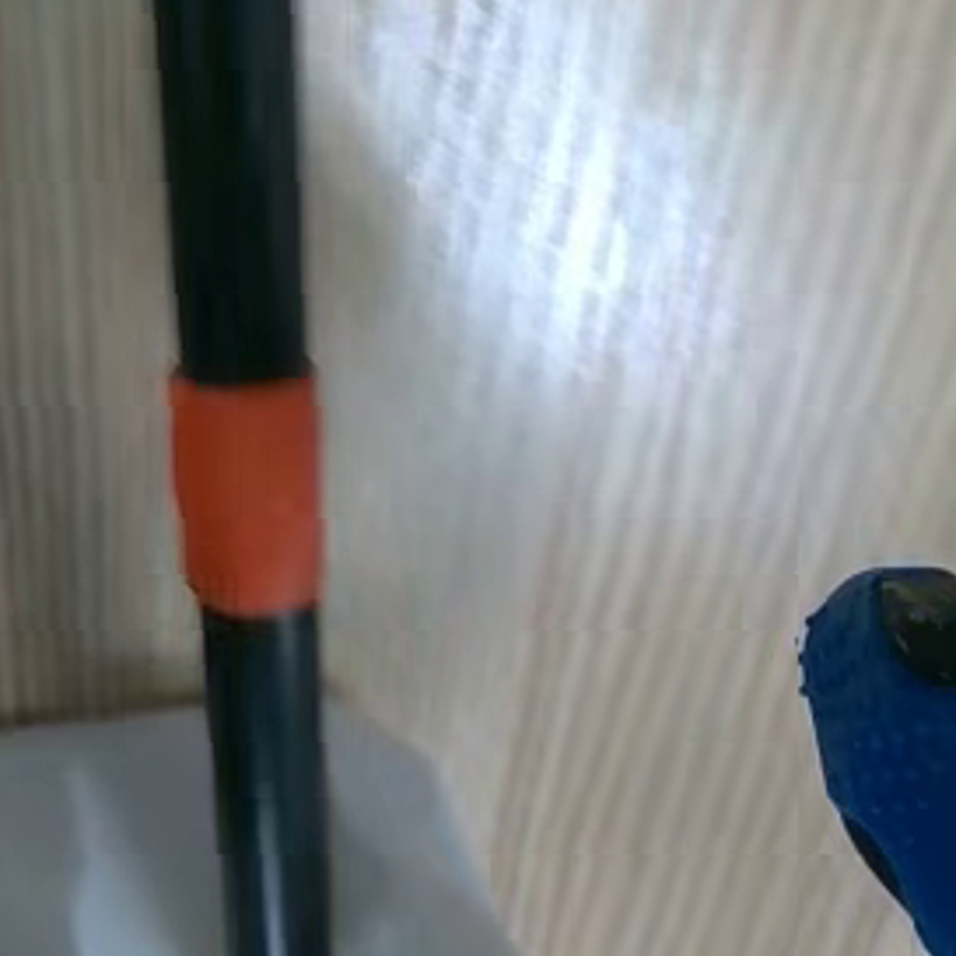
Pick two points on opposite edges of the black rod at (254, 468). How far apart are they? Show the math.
True size: about 1.3 cm
Edge pixels: (171, 473), (322, 465)
Apparent size = sqrt((322 - 171)^2 + (473 - 465)^2) = 151 px
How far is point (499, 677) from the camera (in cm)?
17.7
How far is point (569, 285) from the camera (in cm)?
15.0
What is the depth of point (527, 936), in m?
0.208
